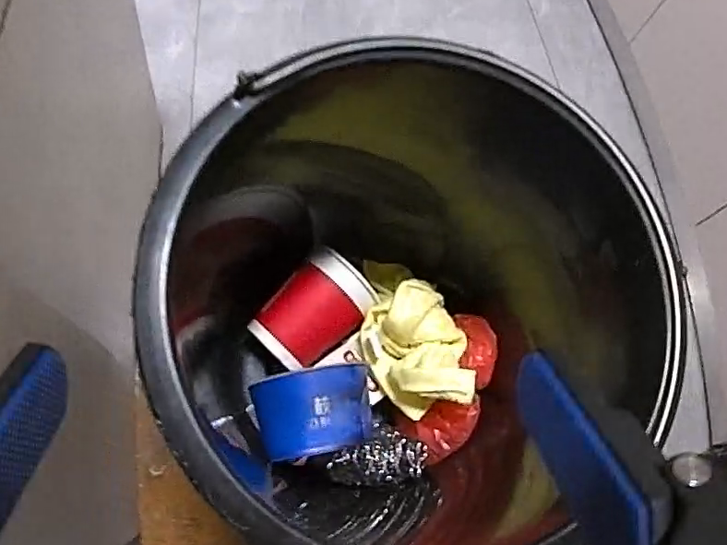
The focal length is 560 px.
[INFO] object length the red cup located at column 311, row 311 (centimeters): 9
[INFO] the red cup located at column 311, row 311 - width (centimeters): 6
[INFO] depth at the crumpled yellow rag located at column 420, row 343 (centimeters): 38
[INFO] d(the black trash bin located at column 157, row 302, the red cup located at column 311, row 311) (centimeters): 21
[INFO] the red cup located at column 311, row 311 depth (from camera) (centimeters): 40
